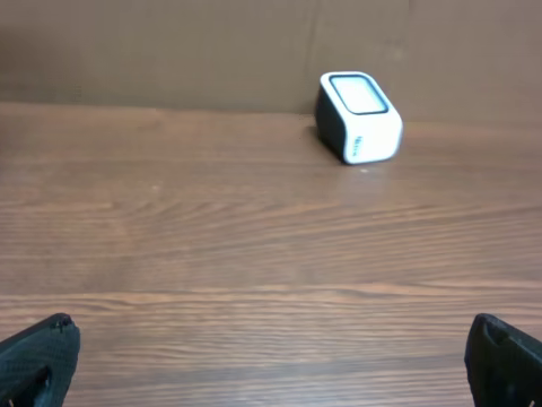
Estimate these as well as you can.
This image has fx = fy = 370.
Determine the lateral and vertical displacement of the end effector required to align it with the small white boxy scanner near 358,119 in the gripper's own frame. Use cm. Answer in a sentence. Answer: Aligning the claw with the small white boxy scanner near 358,119 in the gripper frame takes 12.1 cm right and 3.9 cm down.
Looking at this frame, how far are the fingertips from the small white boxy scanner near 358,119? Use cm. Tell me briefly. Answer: About 42.8 cm from the small white boxy scanner near 358,119.
